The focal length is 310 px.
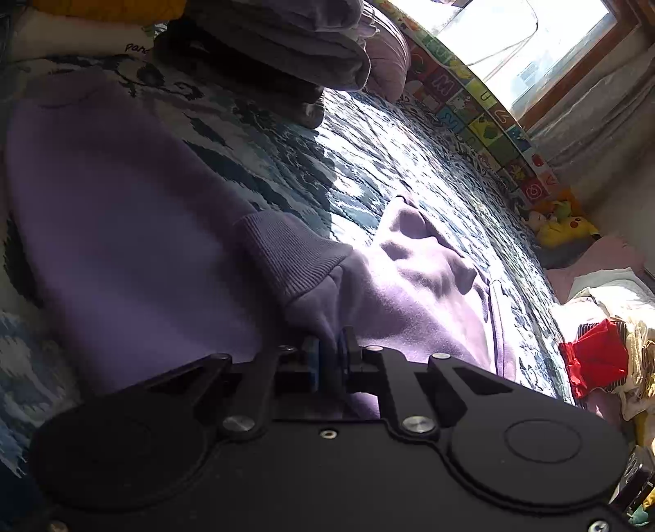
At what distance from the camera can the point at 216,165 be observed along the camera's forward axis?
212 millimetres

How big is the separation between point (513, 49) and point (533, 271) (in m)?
1.211

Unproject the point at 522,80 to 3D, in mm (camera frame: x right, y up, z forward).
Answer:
(1123, 1071, 1266)

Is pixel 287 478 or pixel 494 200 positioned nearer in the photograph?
pixel 287 478

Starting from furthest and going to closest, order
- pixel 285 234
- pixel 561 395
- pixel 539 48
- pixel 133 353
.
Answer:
1. pixel 539 48
2. pixel 561 395
3. pixel 285 234
4. pixel 133 353

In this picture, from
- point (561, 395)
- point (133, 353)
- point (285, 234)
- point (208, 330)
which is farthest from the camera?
point (561, 395)

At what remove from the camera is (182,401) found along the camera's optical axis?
6.4cm

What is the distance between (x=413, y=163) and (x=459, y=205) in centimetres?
16.7

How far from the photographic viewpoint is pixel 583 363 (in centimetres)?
65.2

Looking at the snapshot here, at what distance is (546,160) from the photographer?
141.0 cm

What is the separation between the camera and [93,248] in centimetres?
11.8

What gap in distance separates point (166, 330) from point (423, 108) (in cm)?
173.5

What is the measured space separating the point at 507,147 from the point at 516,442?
74.20 inches

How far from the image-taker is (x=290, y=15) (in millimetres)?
239

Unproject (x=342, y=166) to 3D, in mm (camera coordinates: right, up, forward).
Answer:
(16, 119, 362)

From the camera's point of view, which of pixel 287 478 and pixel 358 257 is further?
pixel 358 257

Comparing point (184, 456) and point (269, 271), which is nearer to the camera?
point (184, 456)

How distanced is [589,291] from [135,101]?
4.443 ft

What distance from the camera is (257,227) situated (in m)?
0.166

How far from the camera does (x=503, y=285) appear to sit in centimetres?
52.9

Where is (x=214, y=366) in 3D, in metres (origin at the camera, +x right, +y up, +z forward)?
(-0.036, -0.032, 0.087)

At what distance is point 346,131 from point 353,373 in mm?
451

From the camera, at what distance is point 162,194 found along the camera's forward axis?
0.537 ft
